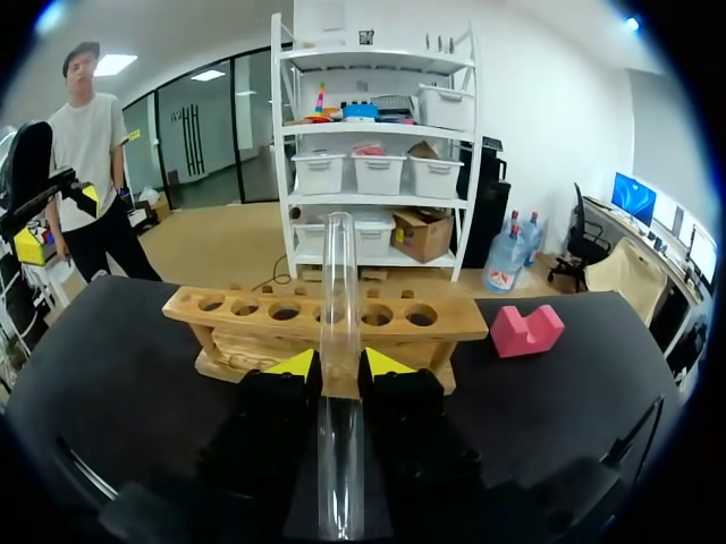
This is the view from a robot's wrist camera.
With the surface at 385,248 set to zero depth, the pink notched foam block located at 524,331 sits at -1.3 m.
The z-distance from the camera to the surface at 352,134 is 1.5 m.
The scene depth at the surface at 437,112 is 1.0 m.
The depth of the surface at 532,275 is 1.6 m.
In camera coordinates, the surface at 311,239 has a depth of 1.5 m.
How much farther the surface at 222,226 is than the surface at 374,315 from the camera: 2.4 m.
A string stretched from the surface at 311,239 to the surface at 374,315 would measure 1.4 m.
